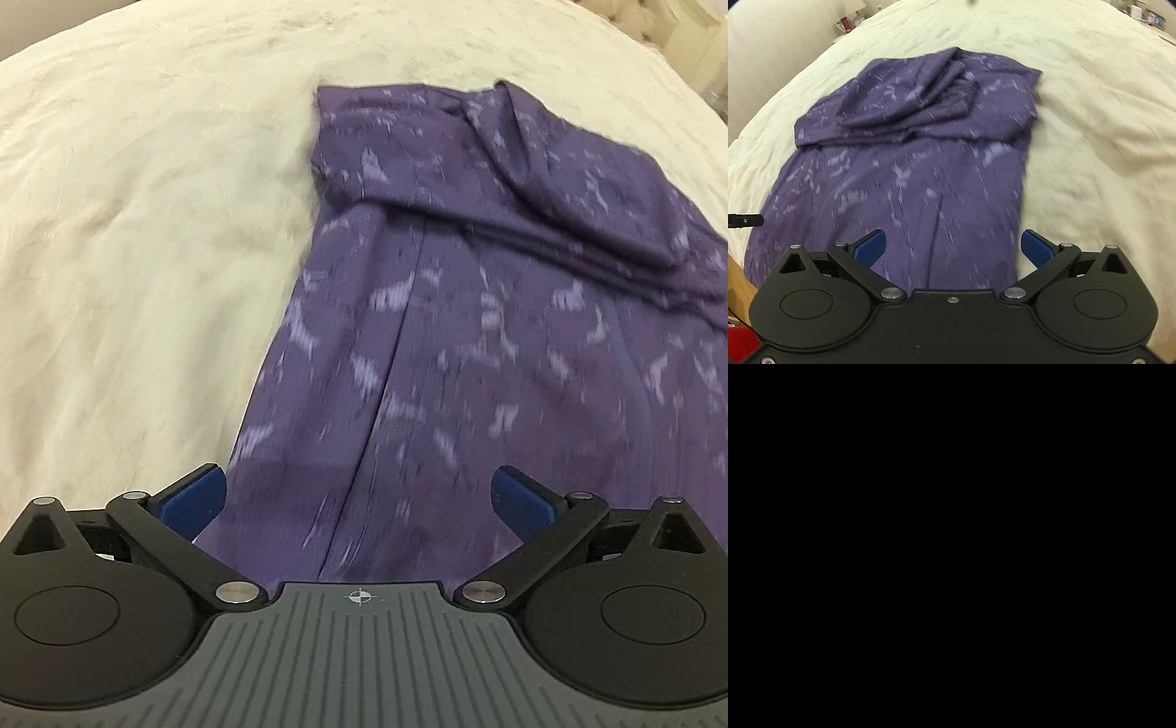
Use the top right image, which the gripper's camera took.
(1) Checking: how far is pixel (1114, 114) from my camera right now? Answer in millimeters.
Solution: 184
(2) Distance from the bed at (915, 35) to the cream bedcover at (1092, 139)? Answer in millimeters.
Solution: 618
(3) Compute the norm of the vector from pixel (1075, 55) to pixel (1027, 115). Answer in millimeters.
Solution: 210
(4) Camera distance of the bed at (915, 35)? Answer in millimeters.
Solution: 531
